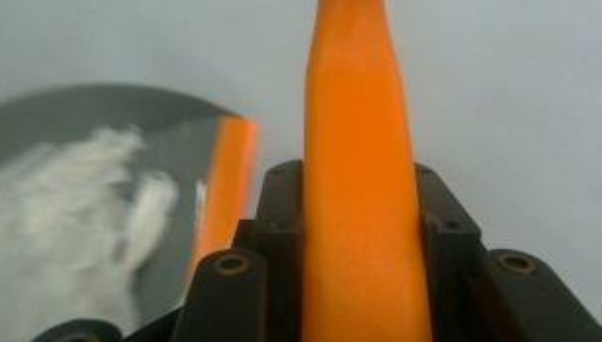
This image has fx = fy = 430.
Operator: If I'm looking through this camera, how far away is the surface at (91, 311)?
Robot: 171mm
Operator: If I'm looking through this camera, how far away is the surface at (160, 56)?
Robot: 237mm
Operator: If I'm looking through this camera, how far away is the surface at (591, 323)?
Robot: 56mm
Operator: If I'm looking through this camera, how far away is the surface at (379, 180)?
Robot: 88mm
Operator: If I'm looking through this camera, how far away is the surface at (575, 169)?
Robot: 183mm
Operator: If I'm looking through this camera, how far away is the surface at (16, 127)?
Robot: 221mm
